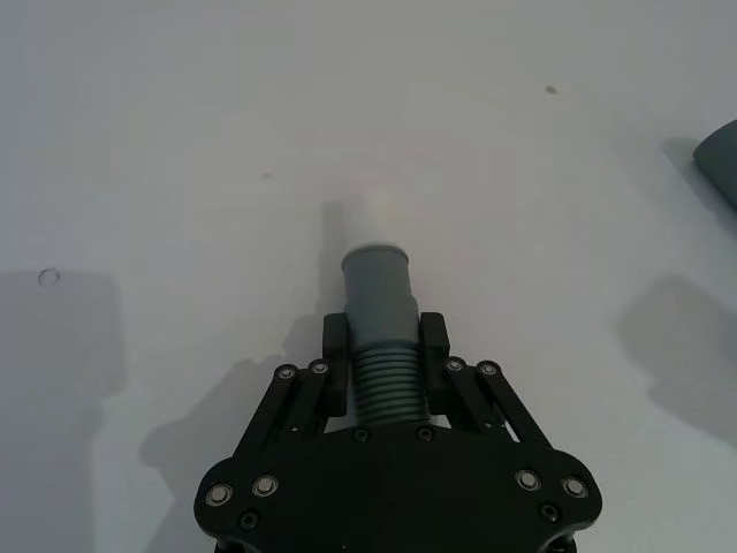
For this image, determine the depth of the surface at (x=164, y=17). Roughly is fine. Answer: around 0.21 m
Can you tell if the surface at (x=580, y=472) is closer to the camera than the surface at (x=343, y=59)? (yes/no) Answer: yes
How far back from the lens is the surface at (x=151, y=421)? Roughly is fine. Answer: around 0.14 m
